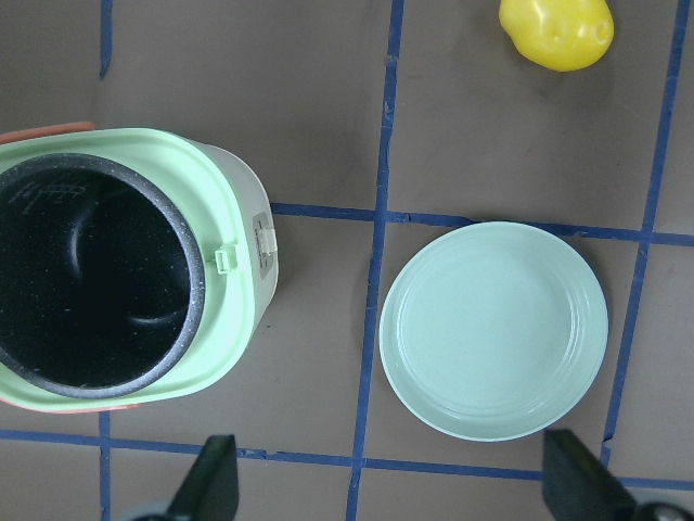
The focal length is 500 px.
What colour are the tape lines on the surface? The tape lines are blue.
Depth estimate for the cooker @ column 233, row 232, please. I'd estimate 29 centimeters.
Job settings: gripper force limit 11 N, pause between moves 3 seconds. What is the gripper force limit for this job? The gripper force limit is 11 N.
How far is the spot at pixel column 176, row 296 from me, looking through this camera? It's about 39 centimeters away.
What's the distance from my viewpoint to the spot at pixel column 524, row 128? I'd say 44 centimeters.
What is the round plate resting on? The plate is resting on a brownish-grey surface marked with a grid of tape.
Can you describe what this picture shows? Seen from above, an open rice cooker with a dark inner pot, a pale round plate and a shiny yellow object sit on a brownish-grey surface marked with blue tape lines, with dark gripper fingers at the bottom edge.
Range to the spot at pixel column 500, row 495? Close to 49 centimeters.
